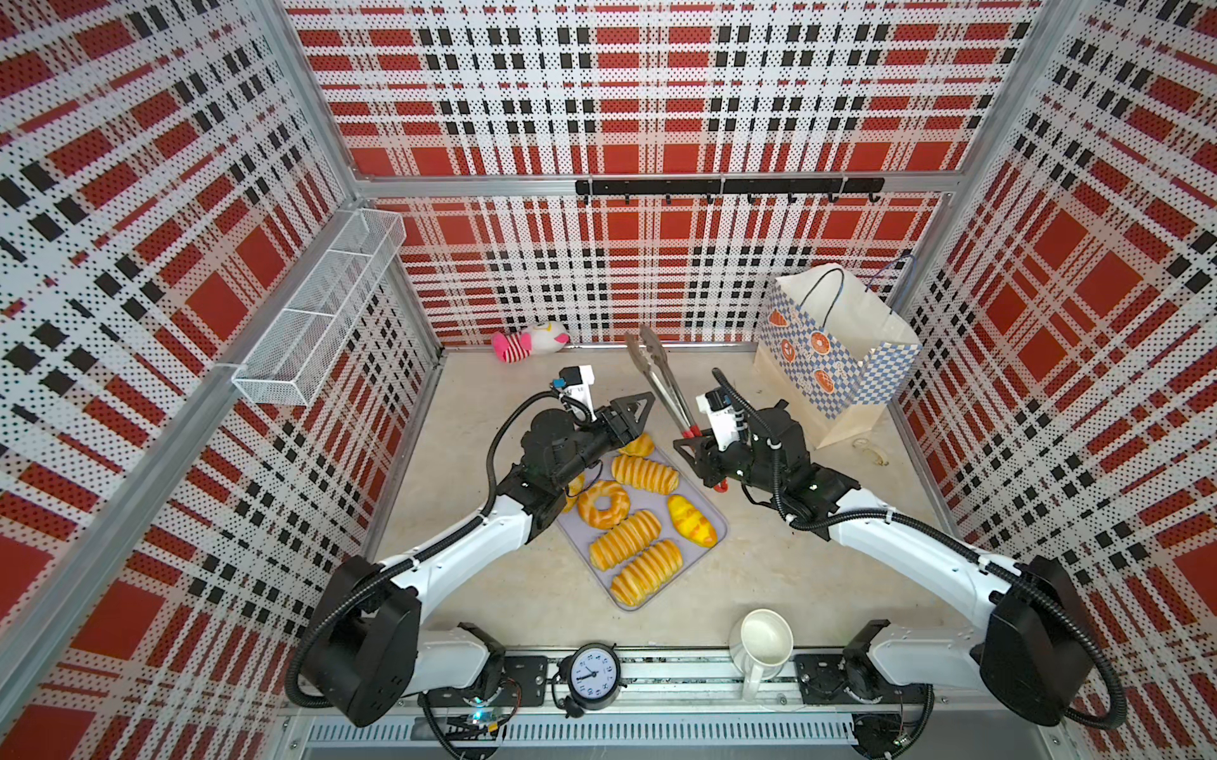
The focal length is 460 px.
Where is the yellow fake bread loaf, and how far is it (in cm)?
(689, 521), 89.2 cm
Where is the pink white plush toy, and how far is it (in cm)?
(539, 337), 116.0 cm
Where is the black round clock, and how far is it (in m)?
(591, 679), 0.729 m
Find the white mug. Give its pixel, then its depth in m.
(762, 641), 0.789 m
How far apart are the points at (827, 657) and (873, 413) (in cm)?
50.0
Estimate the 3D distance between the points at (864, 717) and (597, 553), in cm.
49.9
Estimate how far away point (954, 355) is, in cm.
97.1
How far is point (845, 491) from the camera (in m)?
0.576
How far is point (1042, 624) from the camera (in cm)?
40.8
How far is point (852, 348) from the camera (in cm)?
85.2
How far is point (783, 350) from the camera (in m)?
1.025
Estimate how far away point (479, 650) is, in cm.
62.7
